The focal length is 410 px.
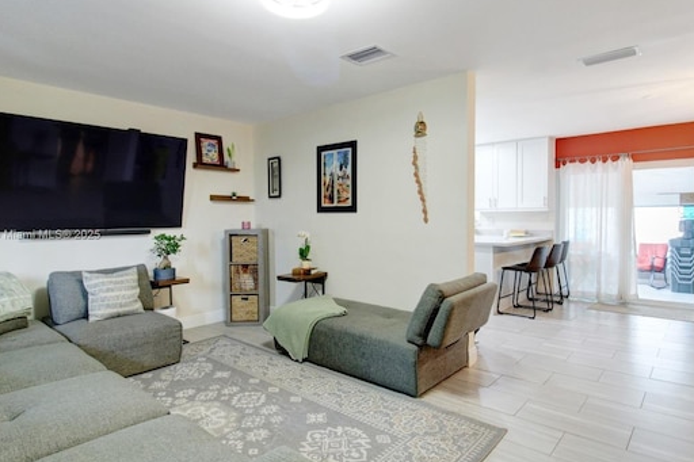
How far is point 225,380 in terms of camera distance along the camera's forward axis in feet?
10.4

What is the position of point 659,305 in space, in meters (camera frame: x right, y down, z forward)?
(4.32, 1.03, 5.49)

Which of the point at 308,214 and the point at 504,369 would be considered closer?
the point at 504,369

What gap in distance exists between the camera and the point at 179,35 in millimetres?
2720

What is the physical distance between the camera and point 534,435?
7.64ft

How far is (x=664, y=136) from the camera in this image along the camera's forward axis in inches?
213

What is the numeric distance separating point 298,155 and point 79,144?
2.13m

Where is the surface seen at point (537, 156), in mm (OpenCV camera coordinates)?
(2920, -1139, 6179)

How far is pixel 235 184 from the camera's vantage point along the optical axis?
5.23 m

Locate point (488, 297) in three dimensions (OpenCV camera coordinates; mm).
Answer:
(1120, 524, 3184)

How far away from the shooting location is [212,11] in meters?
2.38

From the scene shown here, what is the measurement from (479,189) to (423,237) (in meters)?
3.55

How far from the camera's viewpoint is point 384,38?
2739 mm

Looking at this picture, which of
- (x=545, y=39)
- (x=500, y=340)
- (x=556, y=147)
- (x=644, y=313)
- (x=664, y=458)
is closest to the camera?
(x=664, y=458)

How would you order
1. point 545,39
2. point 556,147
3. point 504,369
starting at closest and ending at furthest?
point 545,39 < point 504,369 < point 556,147

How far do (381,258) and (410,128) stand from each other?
4.19 feet

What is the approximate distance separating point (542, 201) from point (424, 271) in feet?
11.2

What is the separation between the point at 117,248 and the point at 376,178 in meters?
2.70

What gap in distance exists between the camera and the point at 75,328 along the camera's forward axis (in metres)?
3.21

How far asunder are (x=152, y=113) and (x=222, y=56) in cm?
181

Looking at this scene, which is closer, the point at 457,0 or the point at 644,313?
the point at 457,0

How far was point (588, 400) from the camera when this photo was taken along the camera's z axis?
275 centimetres

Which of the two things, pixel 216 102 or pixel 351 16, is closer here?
pixel 351 16
